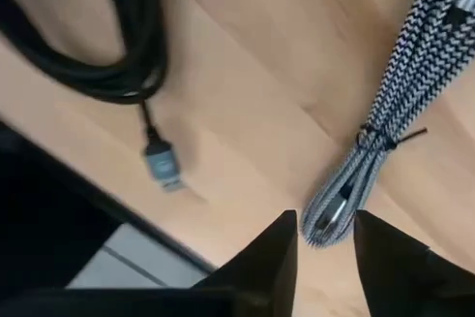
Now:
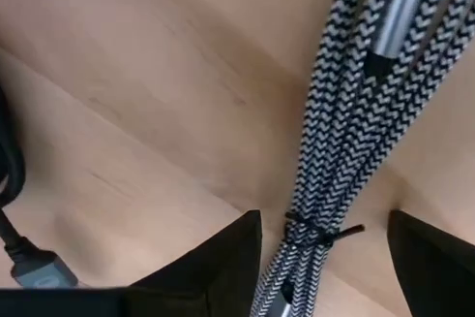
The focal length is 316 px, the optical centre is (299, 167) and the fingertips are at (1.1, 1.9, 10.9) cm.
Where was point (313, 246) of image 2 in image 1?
[377, 152]
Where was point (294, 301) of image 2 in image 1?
[350, 198]
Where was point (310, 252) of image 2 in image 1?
[373, 156]
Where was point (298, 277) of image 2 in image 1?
[359, 177]
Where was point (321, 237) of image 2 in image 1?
[385, 144]
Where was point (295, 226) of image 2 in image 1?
[366, 135]
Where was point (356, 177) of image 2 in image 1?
[423, 97]
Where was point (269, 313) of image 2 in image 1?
[326, 211]
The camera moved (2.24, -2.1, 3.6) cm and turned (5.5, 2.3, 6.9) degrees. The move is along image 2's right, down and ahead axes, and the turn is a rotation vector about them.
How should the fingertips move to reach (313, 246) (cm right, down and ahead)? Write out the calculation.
In image 1: (377, 152)
Lens distortion: small
Corrected for the turn = (377, 152) rotated by (-5.5, -2.3, -6.9) degrees = (363, 174)
Disparity in y = 174 - 246 = -72 px
Pixels from centre = 174 - 167 = 7 px
Depth = (focal length * move down - pixels from centre * move ahead) / disparity = (316 * (-2.1) - 7 * 3.6) / (-72) = (-663.6 - 25.2) / (-72) = -688.8 / (-72) = 9.6 cm
Right of the camera = (x - centre x) * depth / focal length = (313 - 299) * 9.6 / 316 = 0.4 cm
Down from the camera = (y - centre y) * depth / focal length = (246 - 167) * 9.6 / 316 = 2.4 cm
From the fingertips = (right, down, depth) - fingertips = (0.4, 2.4, 9.6) - (1.1, 1.9, 10.9) = (-0.7, 0.5, -1.3) cm
Between the fingers? yes
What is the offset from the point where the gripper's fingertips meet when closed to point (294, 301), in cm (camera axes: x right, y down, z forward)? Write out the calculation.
In image 1: (350, 198)
Lens distortion: small
Corrected for the turn = (350, 198) rotated by (-5.5, -2.3, -6.9) degrees = (343, 223)
Disparity in y = 223 - 301 = -78 px
Pixels from centre = 223 - 167 = 56 px
Depth = (focal length * move down - pixels from centre * move ahead) / disparity = (316 * (-2.1) - 56 * 3.6) / (-78) = (-663.6 - 201.6) / (-78) = -865.2 / (-78) = 11.1 cm
Right of the camera = (x - centre x) * depth / focal length = (294 - 299) * 11.1 / 316 = -0.2 cm
Down from the camera = (y - centre y) * depth / focal length = (301 - 167) * 11.1 / 316 = 4.7 cm
From the fingertips = (right, down, depth) - fingertips = (-0.2, 4.7, 11.1) - (1.1, 1.9, 10.9) = (-1.3, 2.8, 0.2) cm
Between the fingers? no
